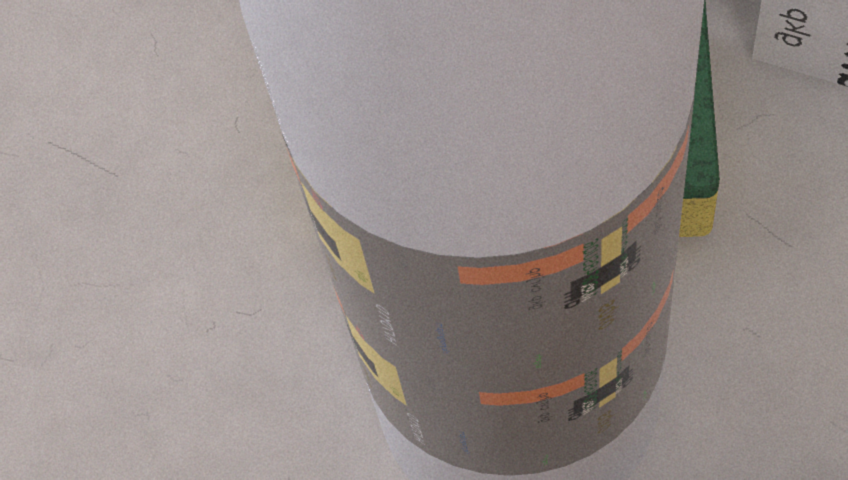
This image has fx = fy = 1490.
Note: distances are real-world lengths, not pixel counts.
how far between the spot at pixel (x=581, y=25) and the spot at pixel (x=353, y=114)
Answer: 0.037 m
Taking 0.12 m as the threshold, is the spot at pixel (x=522, y=185) beyond it from the camera?
Answer: yes
From where this photo was taken, how far away is the spot at pixel (x=581, y=25)?
Answer: 0.212 m
Tell me the distance between the camera and the spot at pixel (x=827, y=369).
Answer: 0.396 m
Let me know the depth of the spot at pixel (x=582, y=282).
Answer: 0.268 m
What depth does the camera see the spot at pixel (x=466, y=279) at?
Answer: 0.260 m
please estimate depth for the spot at pixel (x=483, y=461)
Answer: 0.342 m
